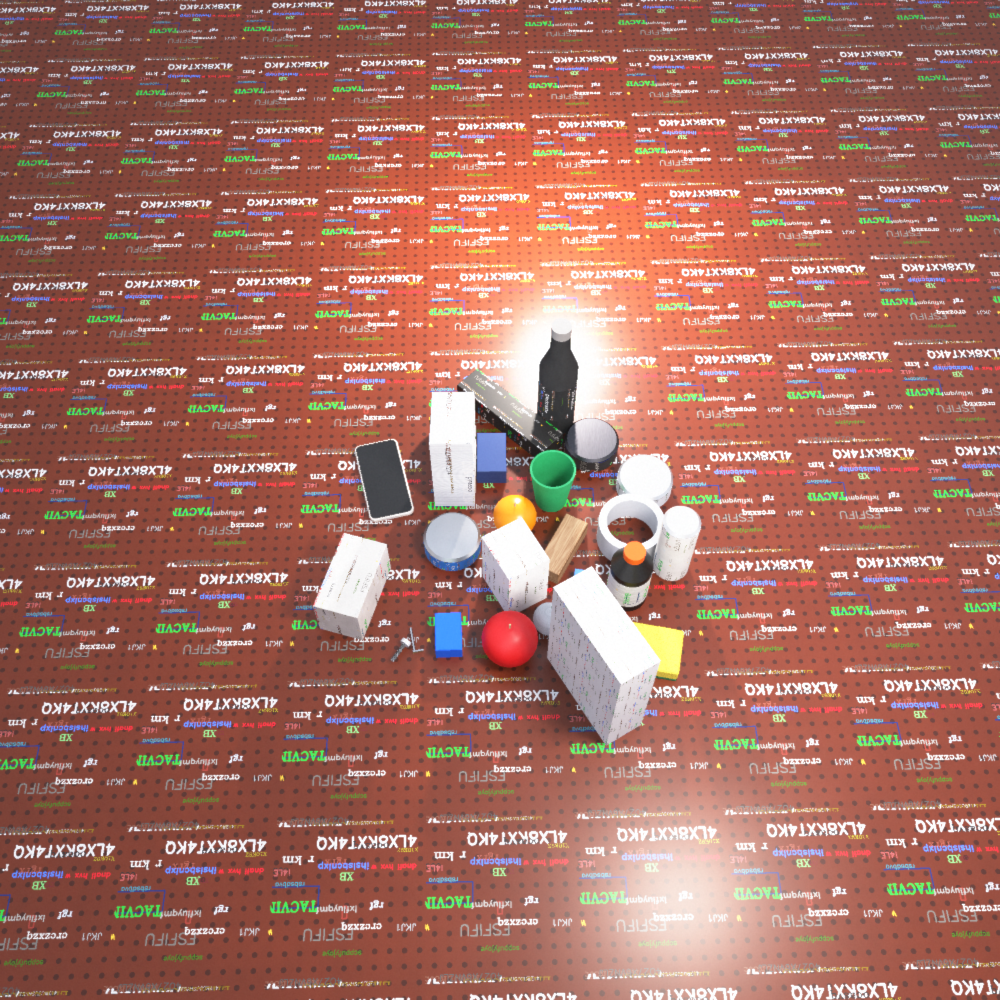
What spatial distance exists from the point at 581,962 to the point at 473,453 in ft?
2.281

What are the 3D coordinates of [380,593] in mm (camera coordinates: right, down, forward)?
(-175, 137, 1627)

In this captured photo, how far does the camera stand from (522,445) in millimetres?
1758

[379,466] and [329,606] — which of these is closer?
[329,606]

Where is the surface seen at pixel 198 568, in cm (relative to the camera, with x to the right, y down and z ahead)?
(-44.7, 10.2, 165.3)

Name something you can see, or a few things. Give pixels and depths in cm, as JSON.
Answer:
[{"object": "box", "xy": [491, 457], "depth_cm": 171.5}]

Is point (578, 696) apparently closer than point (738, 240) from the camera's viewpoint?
Yes

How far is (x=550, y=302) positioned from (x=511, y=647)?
2.239 ft

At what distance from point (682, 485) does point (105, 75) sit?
1.452 meters

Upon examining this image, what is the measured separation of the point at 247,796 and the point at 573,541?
57.7cm

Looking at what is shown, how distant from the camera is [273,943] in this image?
137.9cm

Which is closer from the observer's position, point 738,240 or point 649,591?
point 649,591

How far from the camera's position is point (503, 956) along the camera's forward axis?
1.371 meters

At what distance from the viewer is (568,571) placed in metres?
1.650

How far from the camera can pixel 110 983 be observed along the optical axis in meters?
1.355

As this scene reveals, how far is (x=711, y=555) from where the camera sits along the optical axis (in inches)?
65.52

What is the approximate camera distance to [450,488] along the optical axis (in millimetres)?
1665

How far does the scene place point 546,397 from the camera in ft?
5.583
